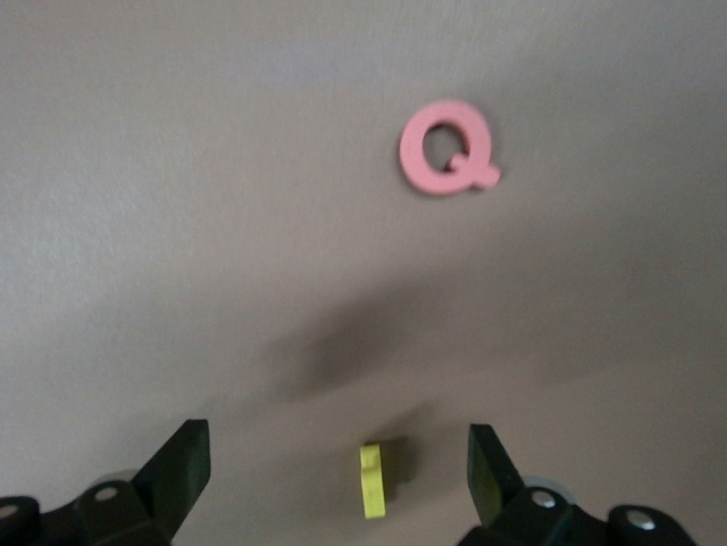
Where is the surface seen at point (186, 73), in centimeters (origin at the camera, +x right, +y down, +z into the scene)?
(-6.5, -7.3, 15.7)

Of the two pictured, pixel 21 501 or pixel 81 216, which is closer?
pixel 21 501

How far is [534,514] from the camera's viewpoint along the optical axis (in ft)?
0.32

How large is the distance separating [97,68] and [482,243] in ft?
0.51

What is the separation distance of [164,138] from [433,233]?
0.11 meters

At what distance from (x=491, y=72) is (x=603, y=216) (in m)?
0.07

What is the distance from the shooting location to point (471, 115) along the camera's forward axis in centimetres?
15.5

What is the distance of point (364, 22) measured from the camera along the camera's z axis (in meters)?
0.15

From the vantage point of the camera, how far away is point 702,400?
0.624 feet

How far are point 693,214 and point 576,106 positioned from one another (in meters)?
0.06

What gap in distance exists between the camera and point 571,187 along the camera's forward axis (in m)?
0.17

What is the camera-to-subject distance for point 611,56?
15.7cm

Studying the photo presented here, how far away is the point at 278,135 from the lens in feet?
0.53

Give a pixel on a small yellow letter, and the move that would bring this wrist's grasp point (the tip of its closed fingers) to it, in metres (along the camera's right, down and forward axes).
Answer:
(373, 479), offset (0.013, 0.020, 0.014)

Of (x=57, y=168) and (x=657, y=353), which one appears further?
(x=657, y=353)

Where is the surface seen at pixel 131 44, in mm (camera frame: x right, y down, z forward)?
(-83, -82, 154)

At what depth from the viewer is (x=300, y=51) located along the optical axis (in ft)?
0.51

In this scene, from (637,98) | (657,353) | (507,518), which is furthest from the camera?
(657,353)
